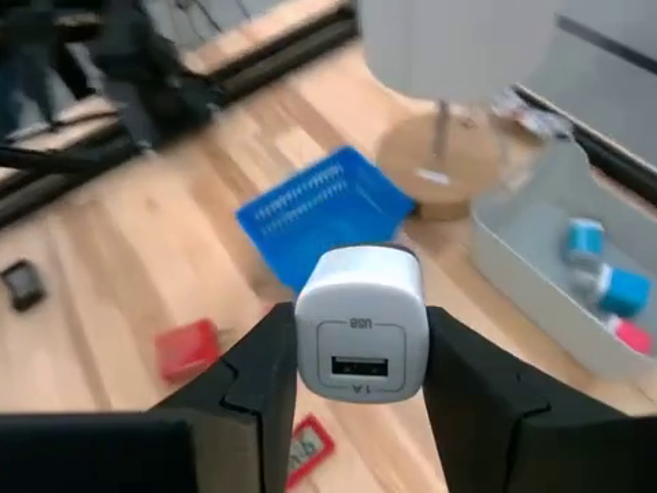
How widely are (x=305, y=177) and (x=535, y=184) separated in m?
0.242

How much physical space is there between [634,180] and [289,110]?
0.435 metres

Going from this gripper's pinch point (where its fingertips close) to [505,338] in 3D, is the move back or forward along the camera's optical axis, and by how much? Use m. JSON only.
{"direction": "forward", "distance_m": 0.312}

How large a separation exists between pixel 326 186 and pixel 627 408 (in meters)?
0.356

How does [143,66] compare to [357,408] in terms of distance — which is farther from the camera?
[143,66]

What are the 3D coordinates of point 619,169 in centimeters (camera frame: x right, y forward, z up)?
(32.0, 49.4, 8.5)

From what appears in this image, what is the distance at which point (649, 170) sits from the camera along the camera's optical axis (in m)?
0.486

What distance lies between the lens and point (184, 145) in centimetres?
62.7

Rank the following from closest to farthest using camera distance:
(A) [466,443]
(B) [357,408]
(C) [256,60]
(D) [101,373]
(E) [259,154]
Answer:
(A) [466,443]
(B) [357,408]
(D) [101,373]
(E) [259,154]
(C) [256,60]

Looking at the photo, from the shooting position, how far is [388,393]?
0.097m

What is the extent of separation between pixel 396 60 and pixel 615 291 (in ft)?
0.913

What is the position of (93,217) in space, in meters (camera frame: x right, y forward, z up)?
(-0.310, 0.575, 0.039)

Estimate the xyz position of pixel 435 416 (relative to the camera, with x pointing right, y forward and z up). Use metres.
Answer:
(0.022, 0.090, -0.035)

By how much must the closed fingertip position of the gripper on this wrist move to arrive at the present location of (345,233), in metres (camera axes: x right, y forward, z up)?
(0.011, 0.395, 0.034)

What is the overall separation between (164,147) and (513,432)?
0.648 meters

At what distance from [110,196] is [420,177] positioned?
0.409m

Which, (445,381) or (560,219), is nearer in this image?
(445,381)

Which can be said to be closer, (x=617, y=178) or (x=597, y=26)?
(x=617, y=178)

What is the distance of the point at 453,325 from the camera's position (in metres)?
0.094

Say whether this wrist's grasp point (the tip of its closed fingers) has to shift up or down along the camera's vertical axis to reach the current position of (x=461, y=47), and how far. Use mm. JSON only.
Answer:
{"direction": "up", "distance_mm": 162}

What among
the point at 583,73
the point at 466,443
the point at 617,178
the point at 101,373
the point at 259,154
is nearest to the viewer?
the point at 466,443

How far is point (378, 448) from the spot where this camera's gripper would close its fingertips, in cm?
31.6

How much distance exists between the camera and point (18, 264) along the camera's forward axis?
0.530 m

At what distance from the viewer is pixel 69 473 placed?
3.5cm

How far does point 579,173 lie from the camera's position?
444 millimetres

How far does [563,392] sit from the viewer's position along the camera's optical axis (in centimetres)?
6.5

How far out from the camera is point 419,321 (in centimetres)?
9.1
